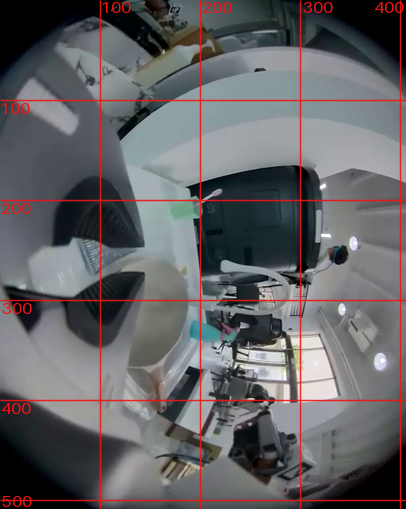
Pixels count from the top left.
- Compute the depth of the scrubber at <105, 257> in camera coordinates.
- 0.20 m
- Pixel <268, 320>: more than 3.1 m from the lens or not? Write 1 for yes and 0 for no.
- 0
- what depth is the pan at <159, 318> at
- 0.39 m
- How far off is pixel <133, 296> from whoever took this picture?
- 0.07 m
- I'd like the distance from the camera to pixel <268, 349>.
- 4.11 m
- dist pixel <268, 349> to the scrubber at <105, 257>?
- 6.49 m
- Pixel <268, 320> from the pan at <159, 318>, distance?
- 1.96 m
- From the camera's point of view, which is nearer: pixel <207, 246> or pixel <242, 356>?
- pixel <207, 246>
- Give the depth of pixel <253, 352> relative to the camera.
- 4.23 m
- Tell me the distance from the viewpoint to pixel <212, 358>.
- 2.07 m
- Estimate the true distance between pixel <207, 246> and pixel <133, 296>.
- 0.57 m
